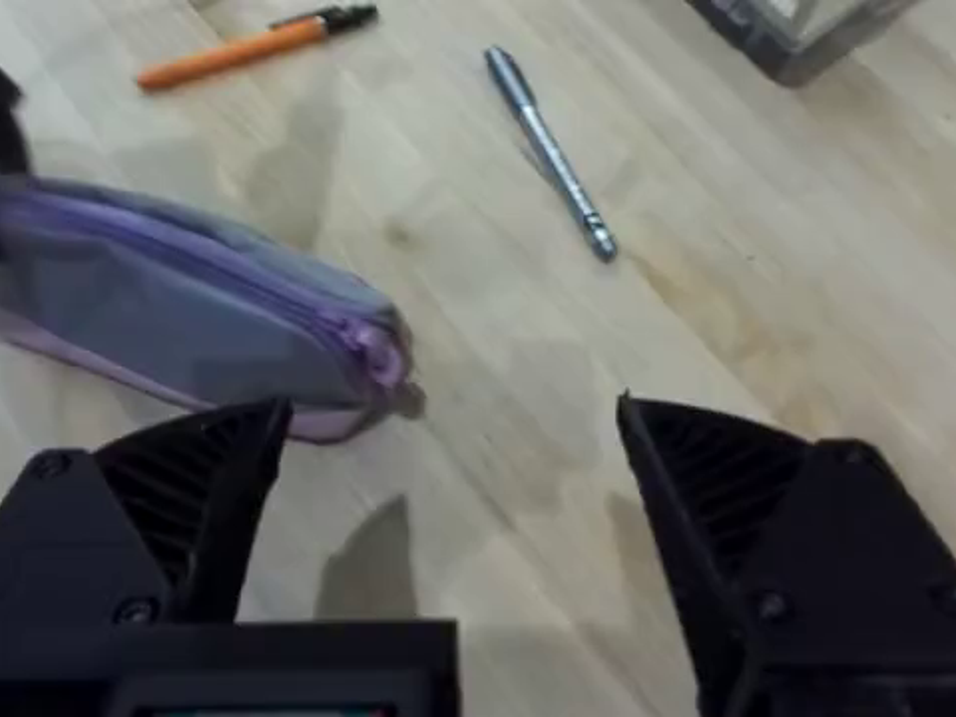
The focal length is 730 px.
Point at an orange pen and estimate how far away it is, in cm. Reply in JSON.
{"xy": [301, 30], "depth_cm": 42.7}
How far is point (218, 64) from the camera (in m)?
0.427
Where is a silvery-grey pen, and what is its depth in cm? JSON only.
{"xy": [504, 70], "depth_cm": 41.1}
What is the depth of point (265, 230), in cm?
39.8
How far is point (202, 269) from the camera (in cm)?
30.0
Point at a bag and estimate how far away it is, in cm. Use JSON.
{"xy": [136, 287], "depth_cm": 31.3}
